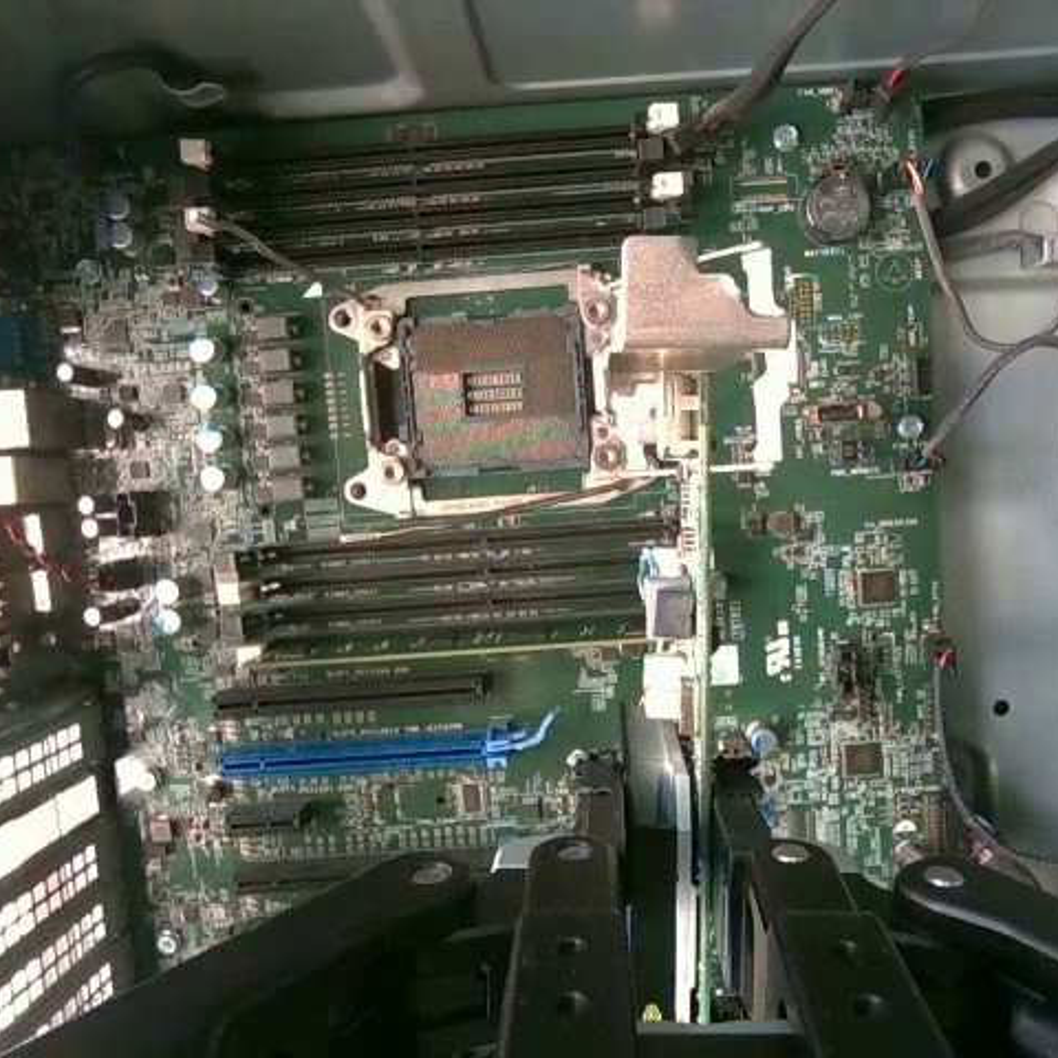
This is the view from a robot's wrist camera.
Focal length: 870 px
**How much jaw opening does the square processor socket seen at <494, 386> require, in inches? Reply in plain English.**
The width across the square processor socket seen at <494, 386> works out to 2.3 inches.

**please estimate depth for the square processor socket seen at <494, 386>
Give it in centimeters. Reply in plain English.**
The estimated depth of the square processor socket seen at <494, 386> from the camera is 28.1 centimeters.

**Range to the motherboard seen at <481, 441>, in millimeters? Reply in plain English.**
The motherboard seen at <481, 441> is at a depth of 282 millimeters.

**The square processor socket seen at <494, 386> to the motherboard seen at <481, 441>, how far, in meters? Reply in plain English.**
The distance from the square processor socket seen at <494, 386> to the motherboard seen at <481, 441> is 0.018 meters.

